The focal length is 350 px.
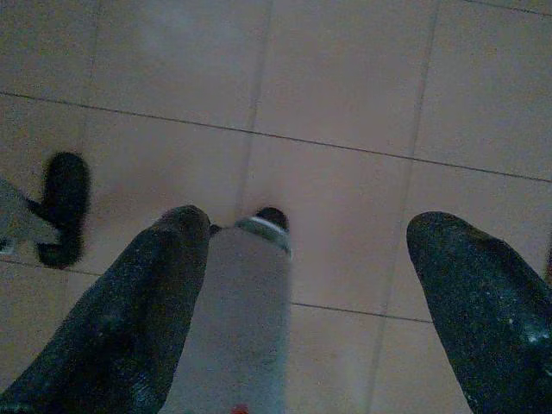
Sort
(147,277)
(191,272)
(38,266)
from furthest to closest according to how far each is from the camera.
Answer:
1. (38,266)
2. (191,272)
3. (147,277)

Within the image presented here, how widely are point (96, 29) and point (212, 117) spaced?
245 millimetres

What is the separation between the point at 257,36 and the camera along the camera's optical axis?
0.615m

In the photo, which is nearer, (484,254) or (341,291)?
(484,254)

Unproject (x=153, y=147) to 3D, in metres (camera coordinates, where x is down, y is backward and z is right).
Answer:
(-0.096, -0.608, -0.214)

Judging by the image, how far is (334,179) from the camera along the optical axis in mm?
644

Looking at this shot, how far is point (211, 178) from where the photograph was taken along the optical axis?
619mm

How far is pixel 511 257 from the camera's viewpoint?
0.070 m

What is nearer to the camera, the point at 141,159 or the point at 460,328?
the point at 460,328

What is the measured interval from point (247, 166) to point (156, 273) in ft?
1.847

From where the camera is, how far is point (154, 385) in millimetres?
63

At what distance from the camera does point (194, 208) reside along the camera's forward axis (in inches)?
3.86

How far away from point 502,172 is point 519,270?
72.6cm

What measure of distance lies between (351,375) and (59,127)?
692mm

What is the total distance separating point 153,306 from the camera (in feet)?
0.204

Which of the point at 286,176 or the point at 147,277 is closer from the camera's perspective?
the point at 147,277

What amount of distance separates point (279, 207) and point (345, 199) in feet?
0.414

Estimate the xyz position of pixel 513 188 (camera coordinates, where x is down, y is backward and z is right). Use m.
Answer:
(-0.027, -0.672, 0.473)

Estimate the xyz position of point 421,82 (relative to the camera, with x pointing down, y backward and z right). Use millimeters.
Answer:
(-227, -647, 279)

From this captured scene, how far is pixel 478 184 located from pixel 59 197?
0.774 metres

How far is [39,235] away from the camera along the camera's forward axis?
0.511 meters

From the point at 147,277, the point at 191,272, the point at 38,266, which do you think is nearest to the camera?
the point at 147,277

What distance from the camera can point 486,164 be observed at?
66.6cm
